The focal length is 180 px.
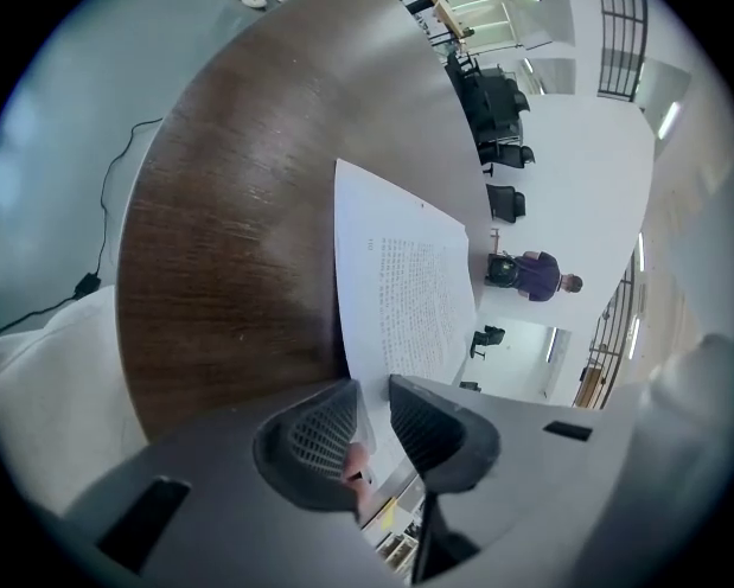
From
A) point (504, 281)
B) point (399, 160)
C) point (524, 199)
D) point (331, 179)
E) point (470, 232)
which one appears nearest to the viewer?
point (331, 179)

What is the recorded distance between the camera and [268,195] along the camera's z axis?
0.07 metres

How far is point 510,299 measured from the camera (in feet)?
6.51

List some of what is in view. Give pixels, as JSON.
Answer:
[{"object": "book", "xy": [408, 287]}]

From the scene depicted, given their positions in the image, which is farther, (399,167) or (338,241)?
(399,167)

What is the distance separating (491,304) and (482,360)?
124.14 inches

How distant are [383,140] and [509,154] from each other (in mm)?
2641

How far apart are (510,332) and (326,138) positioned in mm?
5520

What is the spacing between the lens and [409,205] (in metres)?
0.14

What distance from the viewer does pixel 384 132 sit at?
0.11 metres

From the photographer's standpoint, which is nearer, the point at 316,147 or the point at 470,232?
the point at 316,147

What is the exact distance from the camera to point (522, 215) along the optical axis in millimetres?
1774

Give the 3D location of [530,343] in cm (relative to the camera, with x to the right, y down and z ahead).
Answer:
(421.7, 129.1, 354.8)

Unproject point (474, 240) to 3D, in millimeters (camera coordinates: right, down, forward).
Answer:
(246, -123, 360)

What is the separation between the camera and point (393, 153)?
0.382 ft

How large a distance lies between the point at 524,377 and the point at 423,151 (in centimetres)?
579.1

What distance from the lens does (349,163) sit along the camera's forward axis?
9.1 centimetres

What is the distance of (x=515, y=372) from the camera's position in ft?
12.12
